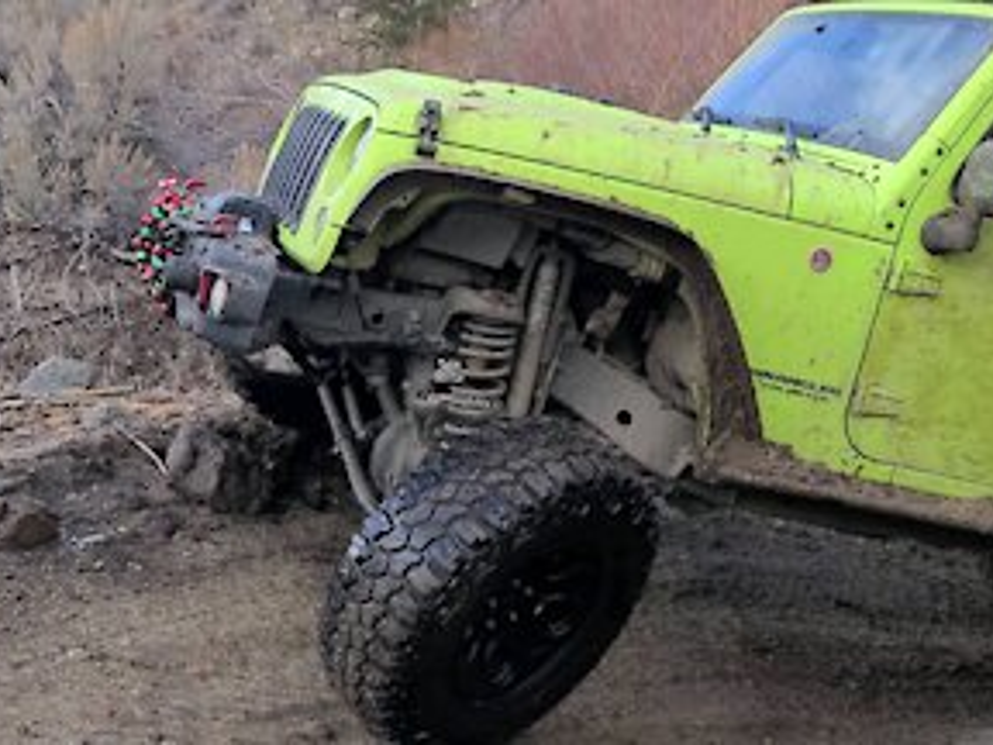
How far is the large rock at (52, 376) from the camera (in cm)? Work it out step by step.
Edges: (17, 385), (95, 372)
Actual size ≈ 33.8 cm
Size in pixels = √((95 − 17)² + (385 − 372)²) = 79 px
Focal length ≈ 1780 px
Depth = focal length × actual size ÷ size in pixels = 1780 × 33.8 ÷ 79 = 761.6 cm
